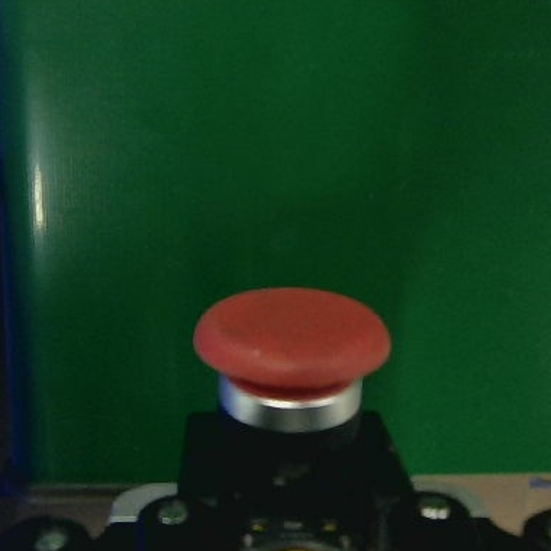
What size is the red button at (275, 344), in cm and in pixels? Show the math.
Real size ≈ 4.0 cm
Edges: (195, 344), (389, 344)
Apparent size = 389 − 195 = 194 px
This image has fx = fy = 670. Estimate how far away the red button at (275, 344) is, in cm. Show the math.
Distance = focal length × real size / apparent size = 670 × 4.0 / 194 = 13.8 cm
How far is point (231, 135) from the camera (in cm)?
18.9
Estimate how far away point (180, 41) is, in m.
0.185
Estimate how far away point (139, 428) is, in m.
0.203
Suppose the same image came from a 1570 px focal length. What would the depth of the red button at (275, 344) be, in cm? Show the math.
Distance = focal length × real size / apparent size = 1570 × 4.0 / 194 = 32.4 cm
